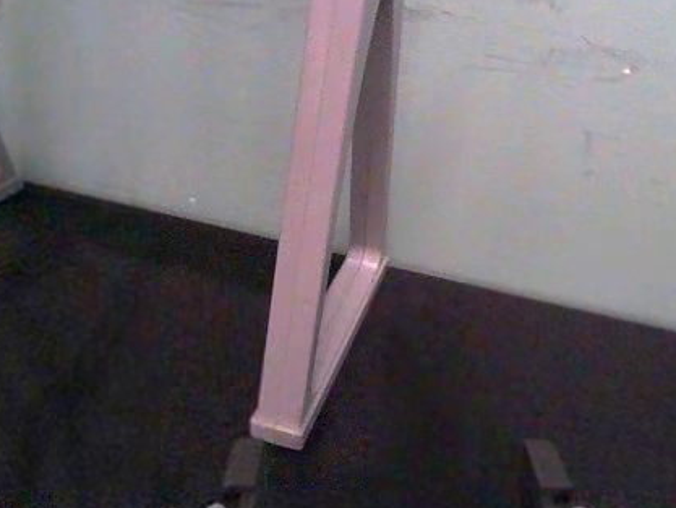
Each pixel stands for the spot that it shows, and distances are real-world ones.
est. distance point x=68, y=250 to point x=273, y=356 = 204 millimeters
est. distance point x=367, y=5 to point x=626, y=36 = 175 millimeters
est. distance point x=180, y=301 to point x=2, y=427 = 118 millimeters
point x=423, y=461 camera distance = 295 millimeters
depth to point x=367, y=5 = 238 millimeters
